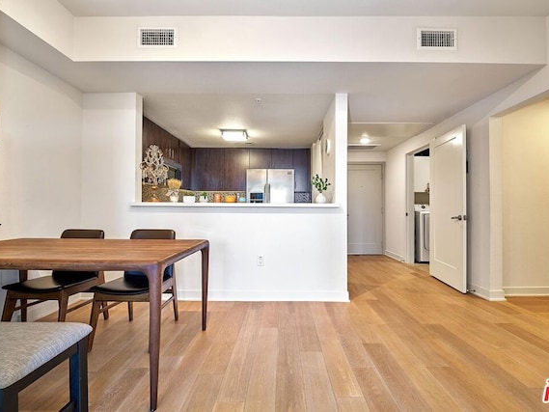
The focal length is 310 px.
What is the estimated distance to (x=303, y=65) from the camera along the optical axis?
2.56 metres

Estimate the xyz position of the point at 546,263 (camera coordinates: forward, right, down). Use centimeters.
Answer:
(337, 302, 64)

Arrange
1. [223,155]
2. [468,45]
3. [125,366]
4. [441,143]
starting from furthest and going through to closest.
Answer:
[223,155]
[441,143]
[468,45]
[125,366]

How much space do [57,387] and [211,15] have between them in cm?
270

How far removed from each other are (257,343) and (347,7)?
8.49ft

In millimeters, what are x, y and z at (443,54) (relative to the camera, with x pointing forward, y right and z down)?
(2472, 1364, -1223)

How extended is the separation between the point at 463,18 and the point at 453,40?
20 cm

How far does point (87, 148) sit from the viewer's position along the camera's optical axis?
3.25 m

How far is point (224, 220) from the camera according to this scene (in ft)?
10.5

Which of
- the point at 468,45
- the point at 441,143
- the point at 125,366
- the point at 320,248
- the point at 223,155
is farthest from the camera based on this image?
the point at 223,155

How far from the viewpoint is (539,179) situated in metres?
3.37

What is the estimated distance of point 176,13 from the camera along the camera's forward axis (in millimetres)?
2490

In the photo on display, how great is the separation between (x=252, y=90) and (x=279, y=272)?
1863mm

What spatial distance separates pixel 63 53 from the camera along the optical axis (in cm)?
246

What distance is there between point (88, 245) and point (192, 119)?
2780 millimetres

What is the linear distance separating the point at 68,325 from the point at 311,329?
1714 mm

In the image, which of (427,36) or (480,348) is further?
(427,36)

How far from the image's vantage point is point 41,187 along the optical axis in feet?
8.96

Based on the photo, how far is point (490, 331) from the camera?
237 cm

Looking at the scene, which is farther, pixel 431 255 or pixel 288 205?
pixel 431 255

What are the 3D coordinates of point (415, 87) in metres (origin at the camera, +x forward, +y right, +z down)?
(2.97, 1.37, -1.15)

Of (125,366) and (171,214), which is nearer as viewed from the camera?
(125,366)

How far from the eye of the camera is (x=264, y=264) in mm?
3208
